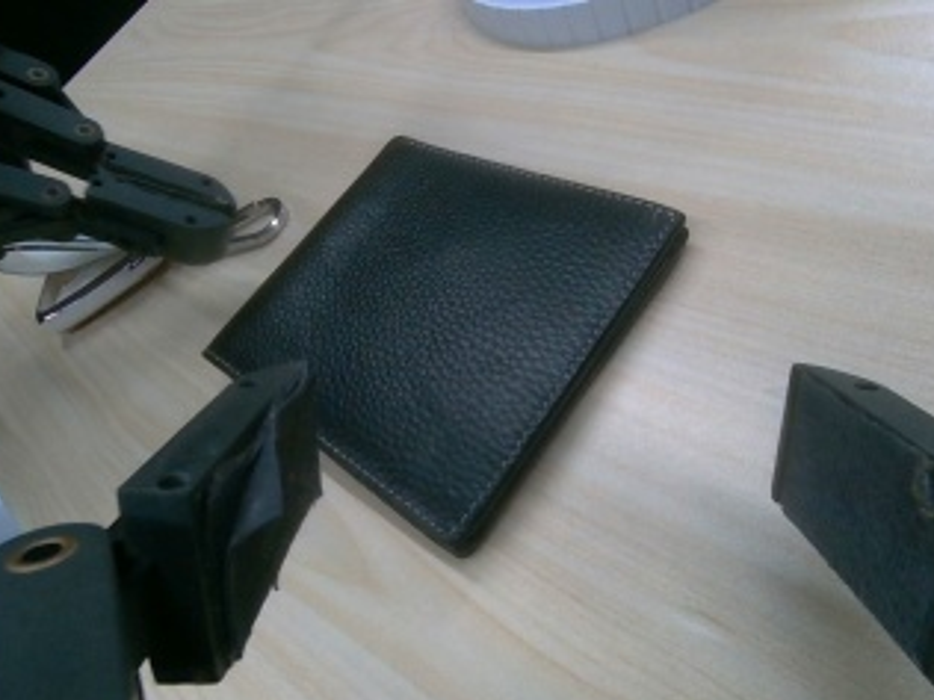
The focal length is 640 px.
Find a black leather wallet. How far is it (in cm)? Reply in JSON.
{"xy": [459, 290], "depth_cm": 17.7}
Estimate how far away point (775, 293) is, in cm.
14.9
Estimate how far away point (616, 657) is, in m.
0.124
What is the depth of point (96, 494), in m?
0.215
